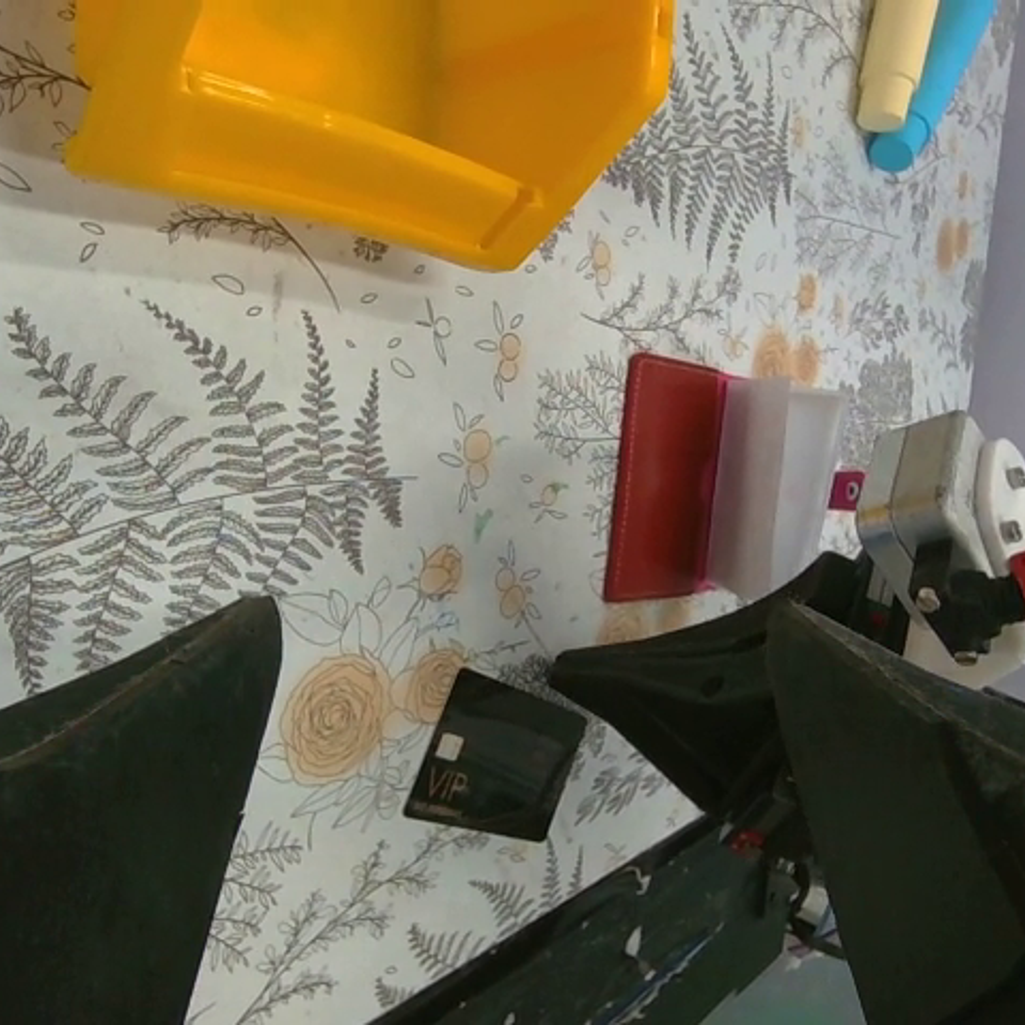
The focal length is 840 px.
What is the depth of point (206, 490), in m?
0.214
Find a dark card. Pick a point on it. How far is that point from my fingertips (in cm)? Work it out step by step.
Where the fingertips would meet: pixel (522, 621), depth ≈ 14.9 cm
Dark card: pixel (502, 746), depth ≈ 31.6 cm
Ahead = object depth - fingertip depth = 31.6 - 14.9 = 16.7 cm
Right of the fingertips ≈ -1.0 cm
Down from the fingertips ≈ 6.7 cm
Distance = sqrt(ahead^2 + right^2 + down^2) = sqrt(16.7^2 + (-1.0)^2 + 6.7^2) = 18.0 cm
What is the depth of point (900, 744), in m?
0.098
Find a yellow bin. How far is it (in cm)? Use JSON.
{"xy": [436, 127], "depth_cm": 24.4}
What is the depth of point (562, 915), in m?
0.371
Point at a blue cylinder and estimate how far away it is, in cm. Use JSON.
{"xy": [944, 73], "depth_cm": 47.8}
